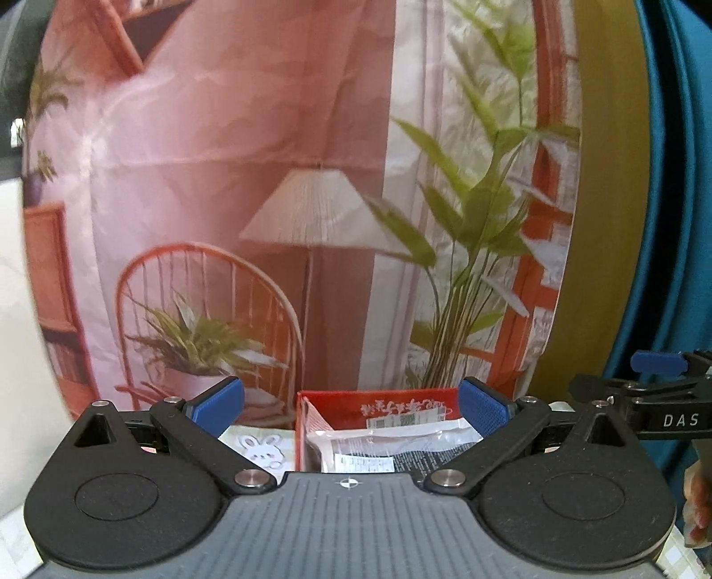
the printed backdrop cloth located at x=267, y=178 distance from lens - 48.7 cm.
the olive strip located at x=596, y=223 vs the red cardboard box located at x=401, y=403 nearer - The red cardboard box.
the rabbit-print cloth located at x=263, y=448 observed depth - 50.9 cm.
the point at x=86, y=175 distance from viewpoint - 47.3 cm.
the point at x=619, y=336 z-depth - 61.9 cm.
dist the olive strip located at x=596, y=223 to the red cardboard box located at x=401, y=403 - 57.3 cm.
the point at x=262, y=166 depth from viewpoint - 48.1 cm.
